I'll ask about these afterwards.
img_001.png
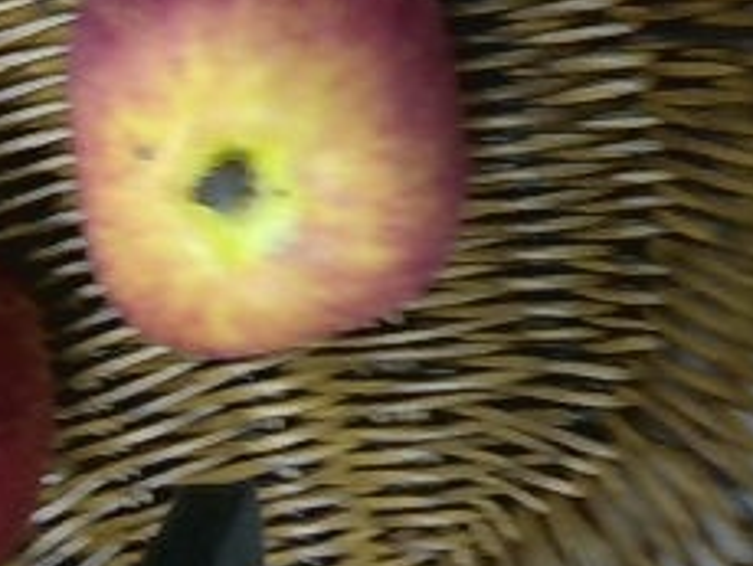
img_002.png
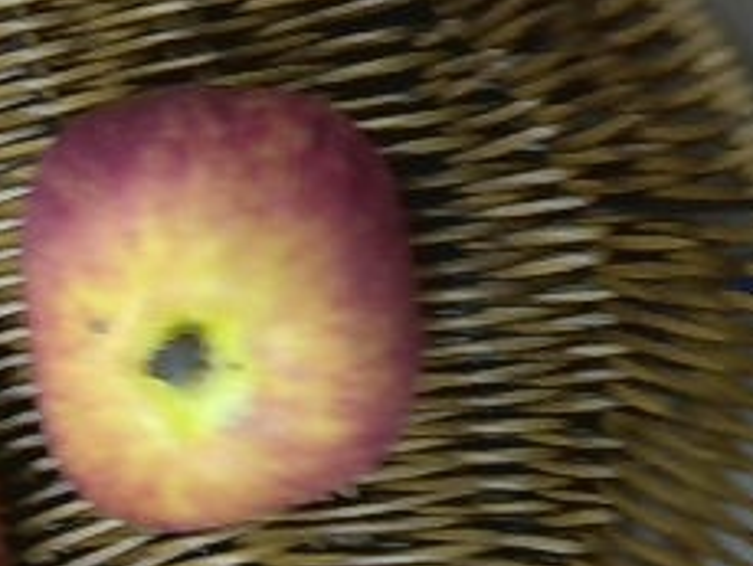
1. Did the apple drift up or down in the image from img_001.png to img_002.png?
Down
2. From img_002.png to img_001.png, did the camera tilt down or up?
Down
